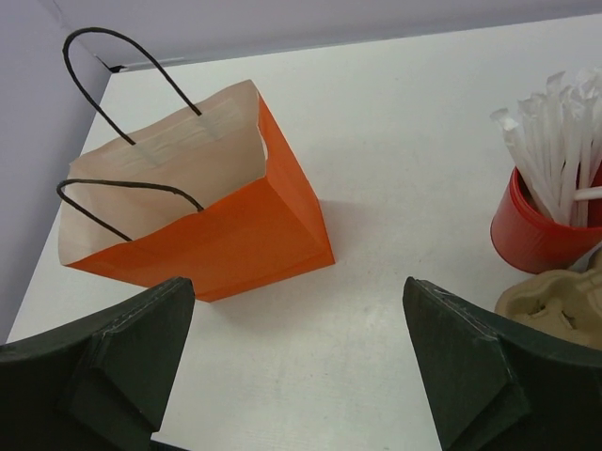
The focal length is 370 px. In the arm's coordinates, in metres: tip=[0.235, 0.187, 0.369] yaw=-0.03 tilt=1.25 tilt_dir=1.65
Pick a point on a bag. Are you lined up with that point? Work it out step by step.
Bag: at (241, 227)
Where the gripper would land if lowered vertically: (382, 335)
Error right in the picture ≈ -0.109 m
Error up in the picture ≈ 0.088 m
Picture right, in the arm's axes = (cos(yaw), sin(yaw)) = (cos(-0.03), sin(-0.03)) = (1.000, -0.030)
Picture up, in the arm's axes = (-sin(yaw), cos(yaw)) = (0.030, 1.000)
Move = error right * picture right + error up * picture up = -0.109 * (1.000, -0.030) + 0.088 * (0.030, 1.000) = (-0.106, 0.091) m
Goal = tip + move = (0.235, 0.187) + (-0.106, 0.091) = (0.129, 0.278) m
Distance to move = sqrt((-0.106)^2 + 0.091^2) = 0.140 m
Lined up (within 0.02 m)? 0.140 >= 0.02, so no
